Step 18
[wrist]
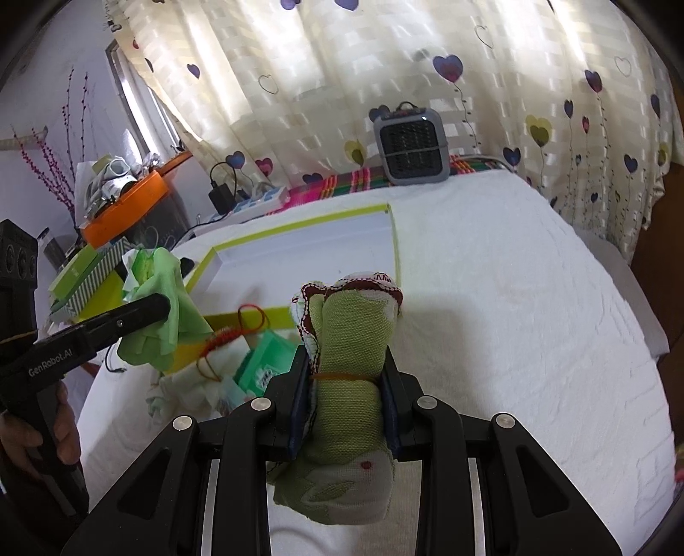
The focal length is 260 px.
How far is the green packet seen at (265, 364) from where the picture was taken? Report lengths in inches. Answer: The depth is 6.8 inches.
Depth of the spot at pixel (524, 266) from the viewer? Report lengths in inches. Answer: Somewhere near 8.5 inches.
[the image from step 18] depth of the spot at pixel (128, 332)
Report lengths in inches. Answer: Around 5.0 inches.
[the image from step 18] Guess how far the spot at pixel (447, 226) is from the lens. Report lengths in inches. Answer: It's roughly 11.6 inches from the lens.
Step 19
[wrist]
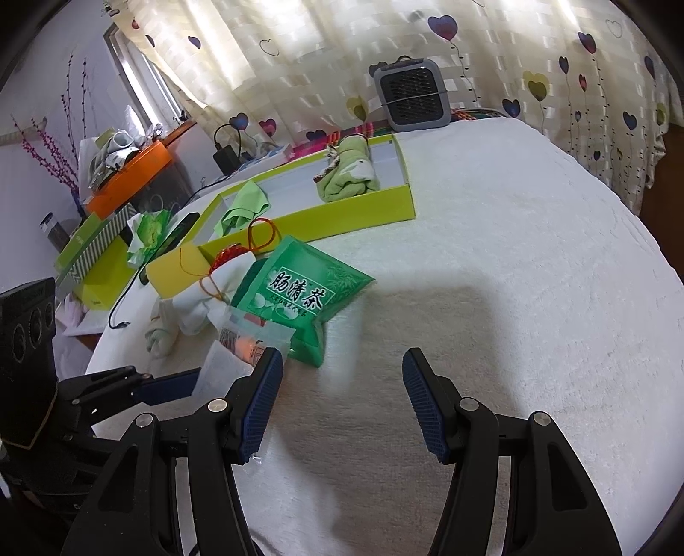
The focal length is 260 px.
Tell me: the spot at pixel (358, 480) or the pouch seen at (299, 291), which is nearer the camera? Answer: The spot at pixel (358, 480) is nearer.
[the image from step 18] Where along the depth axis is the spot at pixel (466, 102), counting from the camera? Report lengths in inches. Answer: About 15.7 inches from the camera.
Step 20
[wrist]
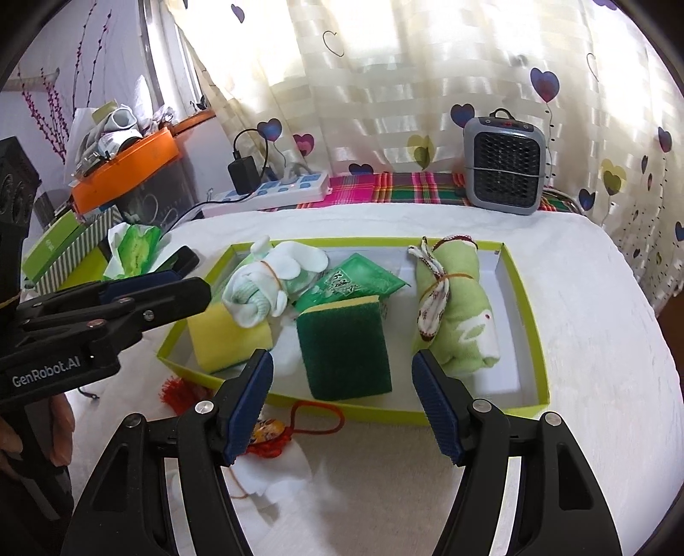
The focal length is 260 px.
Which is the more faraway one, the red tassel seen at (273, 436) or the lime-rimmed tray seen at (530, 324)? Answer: It would be the lime-rimmed tray.
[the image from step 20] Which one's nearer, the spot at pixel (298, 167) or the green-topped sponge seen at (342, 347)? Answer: Pretty sure it's the green-topped sponge seen at (342, 347).
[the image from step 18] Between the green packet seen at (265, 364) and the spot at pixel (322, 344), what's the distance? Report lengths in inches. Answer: Looks like 3.4 inches.
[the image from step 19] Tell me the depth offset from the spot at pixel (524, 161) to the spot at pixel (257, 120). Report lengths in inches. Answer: Something like 12.1 inches.
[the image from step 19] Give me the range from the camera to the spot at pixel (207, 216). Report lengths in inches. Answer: Estimated at 13.3 inches.
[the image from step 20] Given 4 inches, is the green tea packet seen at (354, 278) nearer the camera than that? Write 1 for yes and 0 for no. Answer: 0
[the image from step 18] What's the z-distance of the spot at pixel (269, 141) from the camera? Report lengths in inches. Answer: The spot at pixel (269, 141) sits about 20.4 inches away.
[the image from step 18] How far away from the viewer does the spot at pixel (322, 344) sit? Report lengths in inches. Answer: The depth is 4.1 inches.
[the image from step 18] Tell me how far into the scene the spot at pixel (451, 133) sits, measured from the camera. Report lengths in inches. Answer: Its depth is about 18.5 inches.
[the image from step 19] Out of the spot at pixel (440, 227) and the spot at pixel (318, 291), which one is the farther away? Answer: The spot at pixel (440, 227) is further.
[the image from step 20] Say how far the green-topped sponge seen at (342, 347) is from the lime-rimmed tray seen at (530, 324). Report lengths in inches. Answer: I get 5.0 inches.
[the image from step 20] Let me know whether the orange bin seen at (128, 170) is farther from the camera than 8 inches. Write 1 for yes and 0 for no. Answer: 1
